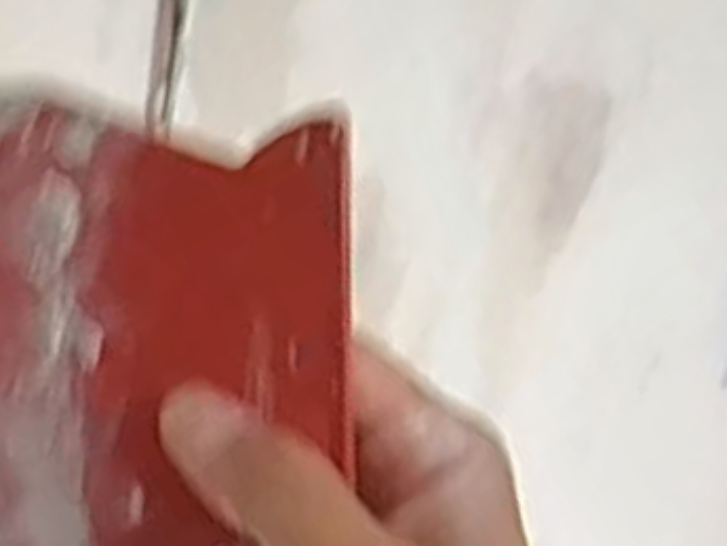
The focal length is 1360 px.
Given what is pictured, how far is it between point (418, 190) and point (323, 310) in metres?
0.362

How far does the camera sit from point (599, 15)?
31.00 inches

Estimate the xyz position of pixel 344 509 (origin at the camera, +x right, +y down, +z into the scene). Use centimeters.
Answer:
(-0.4, 4.9, 28.1)

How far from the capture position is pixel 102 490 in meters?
0.306

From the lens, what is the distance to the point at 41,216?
308 millimetres

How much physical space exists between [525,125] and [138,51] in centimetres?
30.1

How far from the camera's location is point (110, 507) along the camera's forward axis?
30.5 cm

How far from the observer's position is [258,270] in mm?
298

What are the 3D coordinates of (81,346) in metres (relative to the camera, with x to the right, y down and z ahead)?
(-0.065, 0.017, 0.306)

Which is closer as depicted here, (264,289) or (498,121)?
(264,289)

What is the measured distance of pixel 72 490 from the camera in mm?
307

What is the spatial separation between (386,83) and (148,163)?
32.0 centimetres

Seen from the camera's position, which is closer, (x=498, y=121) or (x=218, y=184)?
(x=218, y=184)

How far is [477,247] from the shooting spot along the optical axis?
0.720m

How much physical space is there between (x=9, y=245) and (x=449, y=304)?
0.418m

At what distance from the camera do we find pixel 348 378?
297 mm

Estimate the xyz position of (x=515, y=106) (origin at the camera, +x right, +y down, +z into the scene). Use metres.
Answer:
(0.077, -0.085, 0.713)

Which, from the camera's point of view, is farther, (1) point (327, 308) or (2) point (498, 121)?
(2) point (498, 121)

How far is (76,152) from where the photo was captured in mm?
306

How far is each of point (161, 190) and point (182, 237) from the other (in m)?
0.011

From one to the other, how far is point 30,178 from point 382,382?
3.68 inches
